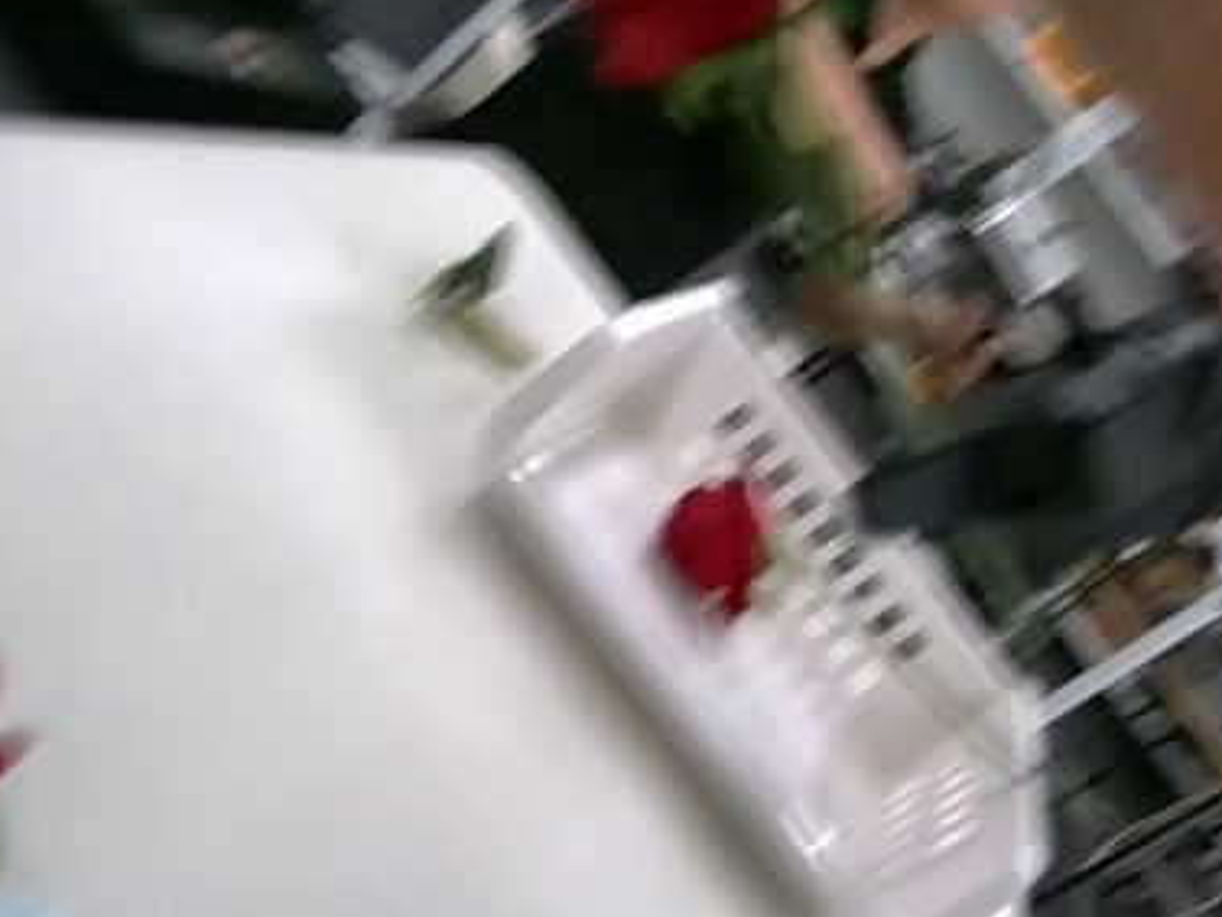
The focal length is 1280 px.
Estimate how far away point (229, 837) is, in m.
0.405
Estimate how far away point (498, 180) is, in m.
1.029
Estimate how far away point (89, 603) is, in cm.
41.6
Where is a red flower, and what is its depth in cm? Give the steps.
Position in the image: (719, 541)
Opposite edges: (680, 499), (756, 575)
Apparent size = √((756 − 680)² + (575 − 499)²) = 107 px
Physical size ≈ 6.4 cm
Depth = focal length × physical size / apparent size = 1280 × 6.4 / 107 = 76.6 cm
